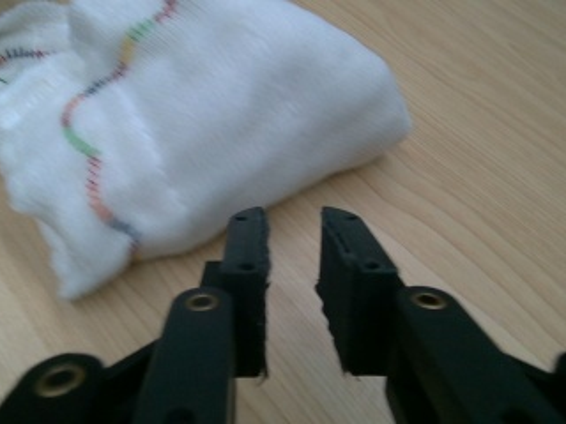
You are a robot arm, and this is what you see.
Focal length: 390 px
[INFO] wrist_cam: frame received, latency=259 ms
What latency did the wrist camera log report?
259 ms
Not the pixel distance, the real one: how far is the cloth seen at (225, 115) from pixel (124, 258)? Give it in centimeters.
Around 6.3 centimetres.
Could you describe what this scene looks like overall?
A folded white cloth with wavy, multicoloured stitching rests on a light wood-grain surface. In the foreground, the two black jaws of a gripper are open, with brass-coloured fittings on their linkages.
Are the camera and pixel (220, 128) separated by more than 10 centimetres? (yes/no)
Yes.
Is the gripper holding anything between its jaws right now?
No, there is nothing between the jaws.
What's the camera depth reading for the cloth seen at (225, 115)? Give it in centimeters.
Around 13.7 centimetres.
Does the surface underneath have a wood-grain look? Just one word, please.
Yes
